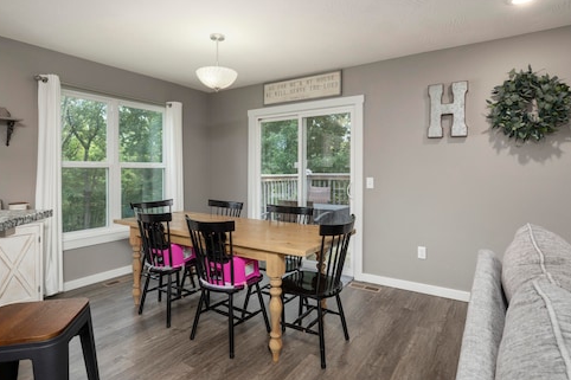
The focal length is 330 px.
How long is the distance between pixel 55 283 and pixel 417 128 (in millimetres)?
3985

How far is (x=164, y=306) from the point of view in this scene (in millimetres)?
3157

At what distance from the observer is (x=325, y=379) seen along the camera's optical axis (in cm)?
209

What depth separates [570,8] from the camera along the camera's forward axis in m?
2.42

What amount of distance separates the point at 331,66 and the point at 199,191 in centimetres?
262

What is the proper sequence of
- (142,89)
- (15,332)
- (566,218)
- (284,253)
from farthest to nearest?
(142,89) → (566,218) → (284,253) → (15,332)

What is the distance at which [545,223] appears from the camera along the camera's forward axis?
2.89 metres

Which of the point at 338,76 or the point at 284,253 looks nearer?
the point at 284,253

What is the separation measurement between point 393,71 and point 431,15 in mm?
985

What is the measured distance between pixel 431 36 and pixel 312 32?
1098mm

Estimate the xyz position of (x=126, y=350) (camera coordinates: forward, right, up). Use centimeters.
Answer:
(240, -113, -113)

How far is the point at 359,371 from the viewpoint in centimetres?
218

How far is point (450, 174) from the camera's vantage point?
3.28m

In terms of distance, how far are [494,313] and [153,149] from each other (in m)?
4.22

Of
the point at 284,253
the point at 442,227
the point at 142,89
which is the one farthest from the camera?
the point at 142,89

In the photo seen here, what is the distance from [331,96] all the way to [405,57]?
0.93 metres

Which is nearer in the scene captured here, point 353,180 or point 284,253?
point 284,253

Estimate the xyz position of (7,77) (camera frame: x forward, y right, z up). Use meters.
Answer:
(3.03, -2.60, 1.06)

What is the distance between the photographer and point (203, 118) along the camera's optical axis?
5028 mm

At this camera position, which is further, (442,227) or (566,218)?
(442,227)

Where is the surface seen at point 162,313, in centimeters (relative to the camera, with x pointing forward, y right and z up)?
(301, -109, -109)

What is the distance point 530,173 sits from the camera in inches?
115

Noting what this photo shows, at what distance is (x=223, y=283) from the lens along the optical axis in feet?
7.75
